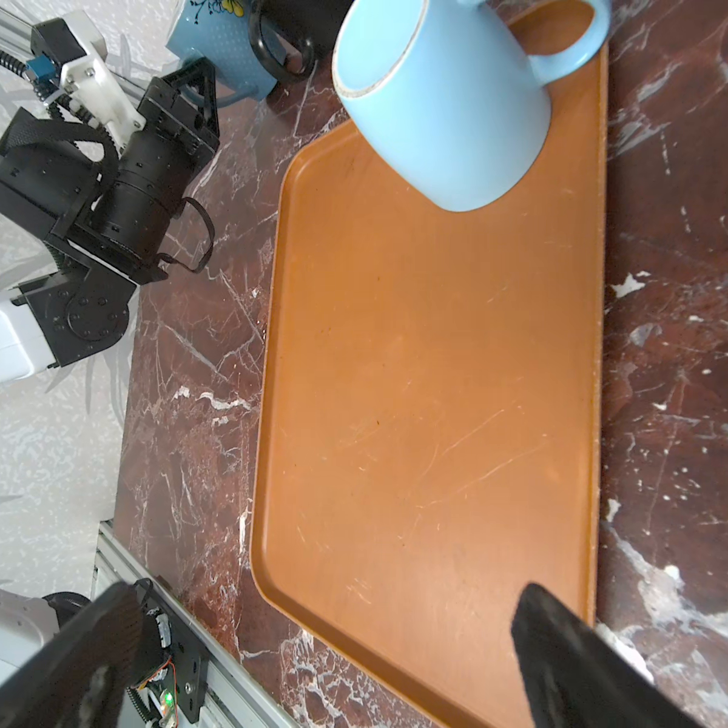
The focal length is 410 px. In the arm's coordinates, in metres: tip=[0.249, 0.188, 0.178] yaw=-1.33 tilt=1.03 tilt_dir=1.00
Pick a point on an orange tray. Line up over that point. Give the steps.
Orange tray: pixel (426, 489)
Going straight down, the gripper lands at: (566, 524)
Offset right in the image ≈ -0.078 m
Offset up in the image ≈ 0.012 m
Image right, in the arm's axes = (cos(yaw), sin(yaw)) = (cos(-1.33), sin(-1.33)) = (0.238, -0.971)
Image up, in the arm's axes = (-sin(yaw), cos(yaw)) = (0.971, 0.238)
Move = offset right × image right + offset up × image up = -0.078 × (0.238, -0.971) + 0.012 × (0.971, 0.238) = (-0.007, 0.079) m
New position = tip + move = (0.249, 0.188) + (-0.007, 0.079) = (0.242, 0.267) m
Distance to move = √((-0.007)² + 0.079²) = 0.079 m
Already lined up (within 0.02 m)? 0.079 ≥ 0.02, so no
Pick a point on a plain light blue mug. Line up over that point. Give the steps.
Plain light blue mug: pixel (441, 92)
Going straight down, the gripper lands at: (566, 524)
Offset right in the image ≈ -0.002 m
Offset up in the image ≈ 0.183 m
Image right, in the arm's axes = (cos(yaw), sin(yaw)) = (cos(-1.33), sin(-1.33)) = (0.238, -0.971)
Image up, in the arm's axes = (-sin(yaw), cos(yaw)) = (0.971, 0.238)
Move = offset right × image right + offset up × image up = -0.002 × (0.238, -0.971) + 0.183 × (0.971, 0.238) = (0.177, 0.045) m
New position = tip + move = (0.249, 0.188) + (0.177, 0.045) = (0.426, 0.233) m
Distance to move = √(0.177² + 0.045²) = 0.183 m
Already lined up (within 0.02 m)? 0.183 ≥ 0.02, so no
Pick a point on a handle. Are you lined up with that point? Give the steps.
Handle: pixel (276, 69)
Going straight down, the gripper lands at: (566, 524)
Offset right in the image ≈ -0.172 m
Offset up in the image ≈ 0.344 m
Image right, in the arm's axes = (cos(yaw), sin(yaw)) = (cos(-1.33), sin(-1.33)) = (0.238, -0.971)
Image up, in the arm's axes = (-sin(yaw), cos(yaw)) = (0.971, 0.238)
Move = offset right × image right + offset up × image up = -0.172 × (0.238, -0.971) + 0.344 × (0.971, 0.238) = (0.293, 0.249) m
New position = tip + move = (0.249, 0.188) + (0.293, 0.249) = (0.542, 0.437) m
Distance to move = √(0.293² + 0.249²) = 0.385 m
Lined up (within 0.02 m)? 0.385 ≥ 0.02, so no
